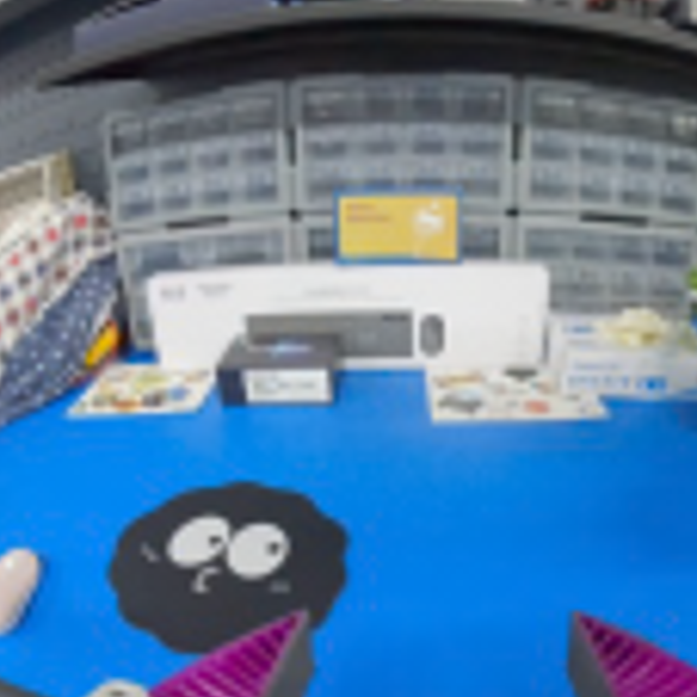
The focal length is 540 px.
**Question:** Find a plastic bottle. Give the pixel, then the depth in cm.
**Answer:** No plastic bottle in view, so I can't say.

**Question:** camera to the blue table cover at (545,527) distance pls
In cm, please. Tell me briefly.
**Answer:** The camera is 42.7 centimetres from the blue table cover at (545,527).

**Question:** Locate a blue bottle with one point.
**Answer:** There isn't a blue bottle in this view.

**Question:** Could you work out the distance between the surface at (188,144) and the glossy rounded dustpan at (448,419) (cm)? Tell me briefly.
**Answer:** I can't tell, because I don't see any glossy rounded dustpan.

